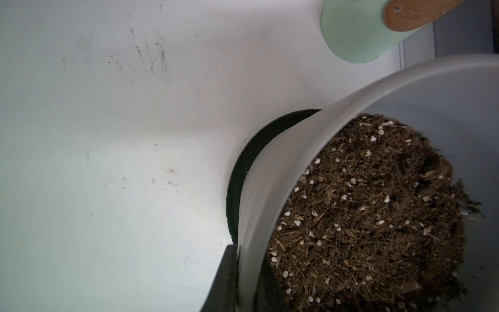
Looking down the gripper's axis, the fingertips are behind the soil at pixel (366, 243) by 39 millimetres.
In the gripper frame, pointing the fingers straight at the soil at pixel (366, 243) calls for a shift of 103 millimetres to the right and 44 millimetres down.
